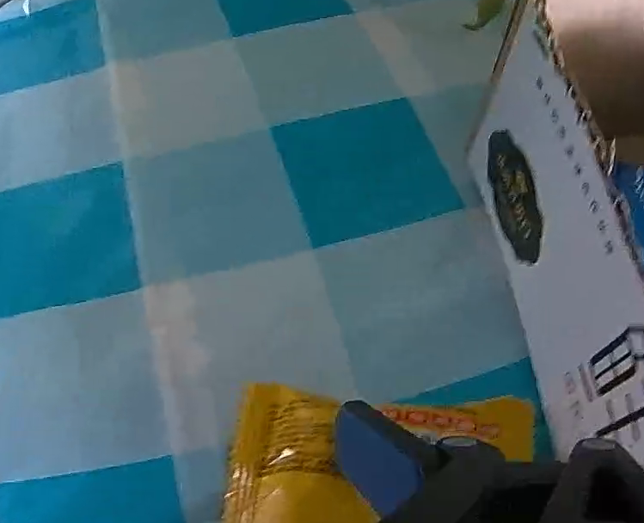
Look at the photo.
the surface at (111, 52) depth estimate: 25.2 centimeters.
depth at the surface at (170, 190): 21.7 centimeters.
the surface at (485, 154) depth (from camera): 20.0 centimeters.
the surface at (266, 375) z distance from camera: 18.7 centimeters.
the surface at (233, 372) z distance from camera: 18.7 centimeters.
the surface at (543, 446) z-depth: 17.8 centimeters.
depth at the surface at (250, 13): 26.7 centimeters.
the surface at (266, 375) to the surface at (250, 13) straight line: 16.4 centimeters.
